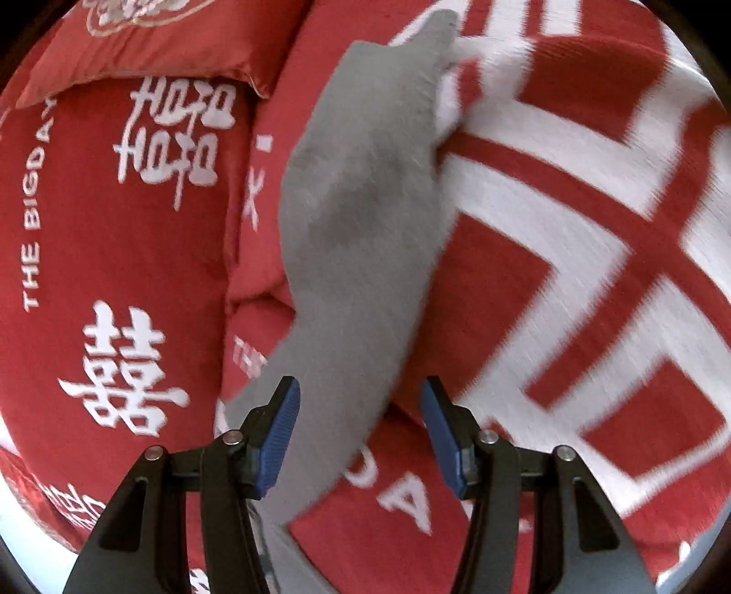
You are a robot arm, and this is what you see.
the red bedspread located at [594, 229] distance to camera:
7 centimetres
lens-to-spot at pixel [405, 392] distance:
14 centimetres
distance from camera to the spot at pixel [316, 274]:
18 centimetres
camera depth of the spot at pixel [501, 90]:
8 centimetres
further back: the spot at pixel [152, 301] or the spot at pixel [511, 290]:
the spot at pixel [152, 301]
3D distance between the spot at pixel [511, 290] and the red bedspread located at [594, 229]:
4 centimetres
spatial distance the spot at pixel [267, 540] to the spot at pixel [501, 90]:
43 centimetres
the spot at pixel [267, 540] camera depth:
24 centimetres
